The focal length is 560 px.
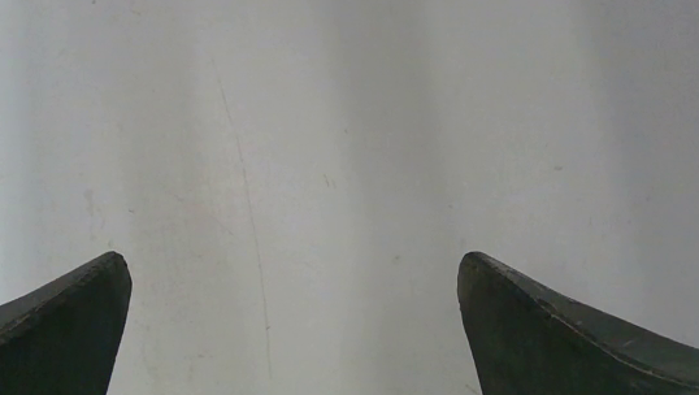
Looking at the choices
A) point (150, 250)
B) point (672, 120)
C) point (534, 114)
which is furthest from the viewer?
point (150, 250)

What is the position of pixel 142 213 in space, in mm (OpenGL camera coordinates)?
(-180, -14, -468)

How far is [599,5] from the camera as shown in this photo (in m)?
0.35

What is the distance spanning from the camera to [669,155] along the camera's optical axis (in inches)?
12.93

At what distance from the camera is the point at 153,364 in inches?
17.75

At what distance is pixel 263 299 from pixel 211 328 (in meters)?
0.05

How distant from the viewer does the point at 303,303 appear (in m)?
0.41

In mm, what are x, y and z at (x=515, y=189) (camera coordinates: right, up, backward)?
(101, 5, -357)

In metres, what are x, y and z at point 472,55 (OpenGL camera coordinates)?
(0.079, 0.093, -0.373)

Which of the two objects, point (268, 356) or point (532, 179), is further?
point (268, 356)

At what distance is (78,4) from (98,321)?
498mm

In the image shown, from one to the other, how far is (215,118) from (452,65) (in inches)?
7.55

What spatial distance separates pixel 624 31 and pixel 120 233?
407 millimetres

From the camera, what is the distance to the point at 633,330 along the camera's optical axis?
0.09 metres

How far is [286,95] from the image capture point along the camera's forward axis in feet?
1.39

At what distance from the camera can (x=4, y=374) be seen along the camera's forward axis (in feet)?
0.27

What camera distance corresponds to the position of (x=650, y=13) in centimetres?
33.7

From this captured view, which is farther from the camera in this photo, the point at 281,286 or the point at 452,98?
the point at 281,286

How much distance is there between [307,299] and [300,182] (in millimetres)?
85

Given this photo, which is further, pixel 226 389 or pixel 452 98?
pixel 226 389

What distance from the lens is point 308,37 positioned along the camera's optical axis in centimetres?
42.0

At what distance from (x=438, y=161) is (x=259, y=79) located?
0.516 feet

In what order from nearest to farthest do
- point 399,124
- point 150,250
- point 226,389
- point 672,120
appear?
point 672,120 → point 399,124 → point 226,389 → point 150,250
